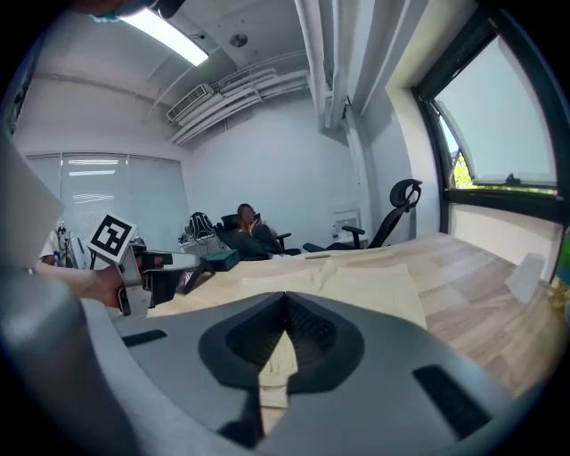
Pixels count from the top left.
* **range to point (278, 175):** 197 cm
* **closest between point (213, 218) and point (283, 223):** point (283, 223)
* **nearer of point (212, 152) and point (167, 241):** point (167, 241)
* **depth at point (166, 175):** 190 cm
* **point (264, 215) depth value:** 213 cm
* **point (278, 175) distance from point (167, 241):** 218 cm
